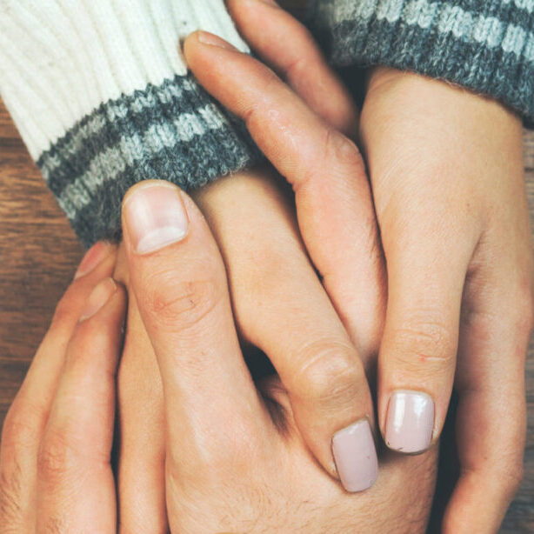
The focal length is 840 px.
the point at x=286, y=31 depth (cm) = 39.2
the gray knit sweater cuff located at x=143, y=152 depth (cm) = 33.5
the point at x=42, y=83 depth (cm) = 36.9
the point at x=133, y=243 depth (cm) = 32.4
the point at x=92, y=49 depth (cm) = 34.5
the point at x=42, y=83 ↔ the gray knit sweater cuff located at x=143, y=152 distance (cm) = 6.9
